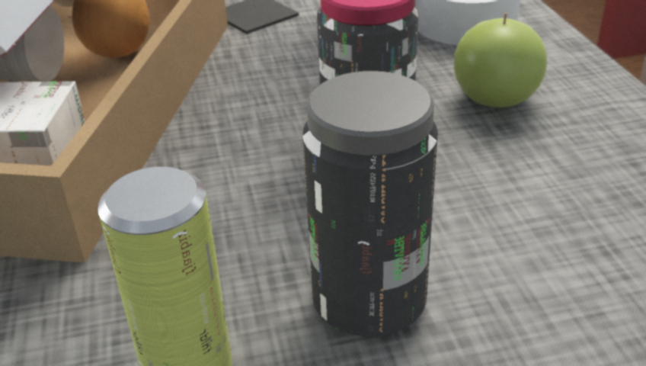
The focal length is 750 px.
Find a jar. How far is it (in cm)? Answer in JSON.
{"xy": [369, 200], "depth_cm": 39.7}
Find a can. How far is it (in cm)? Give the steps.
Pixel: (167, 268)
Edge pixels: (116, 278), (216, 262)
Apparent size = √((216 − 116)² + (278 − 262)²) = 101 px
Physical size ≈ 5.1 cm
Distance from the camera = focal length × physical size ÷ apparent size = 750 × 5.1 ÷ 101 = 37.9 cm
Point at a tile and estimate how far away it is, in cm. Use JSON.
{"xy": [257, 14], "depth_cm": 86.3}
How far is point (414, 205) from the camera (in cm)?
40.9
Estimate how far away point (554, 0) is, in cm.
319.3
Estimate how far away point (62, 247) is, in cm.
52.6
